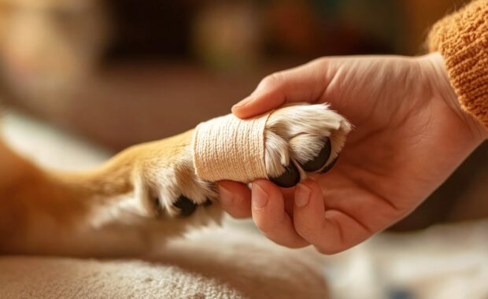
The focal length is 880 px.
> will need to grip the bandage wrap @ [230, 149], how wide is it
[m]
Approximately 0.042 m.
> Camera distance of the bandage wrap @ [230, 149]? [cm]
Around 51.6 cm.
